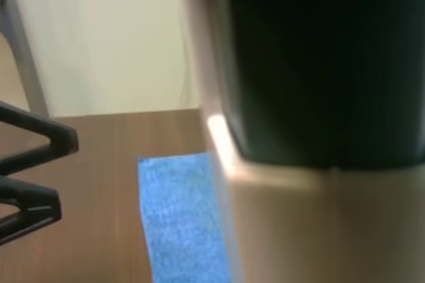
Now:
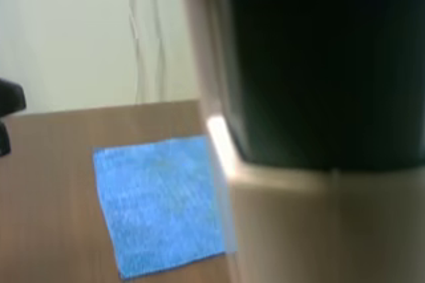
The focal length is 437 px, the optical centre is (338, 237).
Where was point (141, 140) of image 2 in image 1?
[184, 150]
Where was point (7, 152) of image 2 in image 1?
[58, 218]
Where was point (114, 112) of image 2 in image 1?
[161, 117]
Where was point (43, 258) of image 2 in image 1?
[85, 275]
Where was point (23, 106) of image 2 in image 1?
[76, 149]
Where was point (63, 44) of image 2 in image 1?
[116, 38]
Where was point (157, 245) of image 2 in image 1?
[193, 269]
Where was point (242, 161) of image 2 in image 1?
on the gripper
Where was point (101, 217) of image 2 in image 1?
[142, 233]
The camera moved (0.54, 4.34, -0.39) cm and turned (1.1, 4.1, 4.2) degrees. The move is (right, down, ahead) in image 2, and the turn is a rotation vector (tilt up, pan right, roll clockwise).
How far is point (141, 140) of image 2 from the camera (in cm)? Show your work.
Same point in image 1: (184, 150)
Lens distortion: small
Without the rotation = (184, 150) rotated by (-1.1, -4.1, -4.2) degrees = (143, 169)
Disparity in y = 169 − 140 = 29 px
Pixels from centre = 169 − 237 = -68 px
Depth = (focal length × move down − pixels from centre × move ahead) / disparity = (437 × 4.34 − (-68) × (-0.39)) / 29 = (1896.58 − 26.52) / 29 = 1870.06 / 29 = 64.5 cm
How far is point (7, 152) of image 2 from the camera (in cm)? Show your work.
Same point in image 1: (58, 218)
Lens distortion: too large to triangulate
Depth by eye ≈ 19.5 cm
